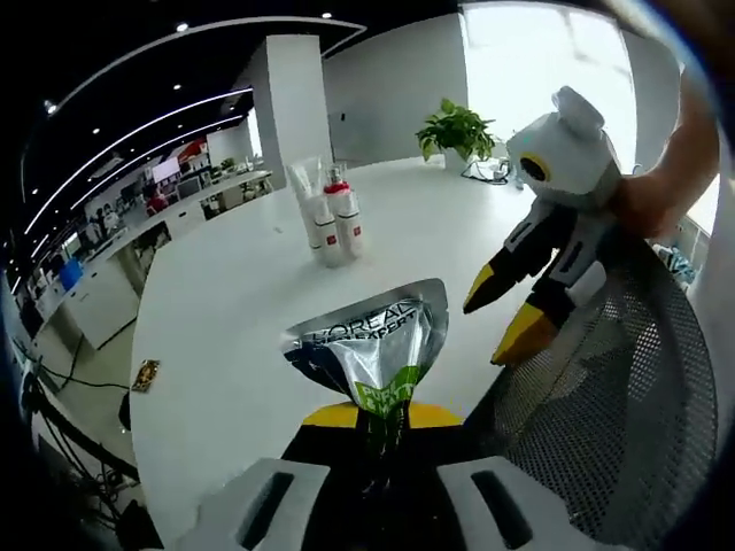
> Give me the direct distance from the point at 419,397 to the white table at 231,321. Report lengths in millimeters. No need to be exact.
roughly 286 mm
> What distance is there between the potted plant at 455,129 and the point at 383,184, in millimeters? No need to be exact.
roughly 449 mm
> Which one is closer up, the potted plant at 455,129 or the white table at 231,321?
the white table
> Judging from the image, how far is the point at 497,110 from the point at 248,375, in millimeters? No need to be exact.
roughly 2747 mm
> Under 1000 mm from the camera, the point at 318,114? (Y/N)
N
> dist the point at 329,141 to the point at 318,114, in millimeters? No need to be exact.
roughly 398 mm
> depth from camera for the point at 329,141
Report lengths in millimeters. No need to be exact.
roughly 2555 mm
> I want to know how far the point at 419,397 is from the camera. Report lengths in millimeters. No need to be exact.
roughly 209 mm
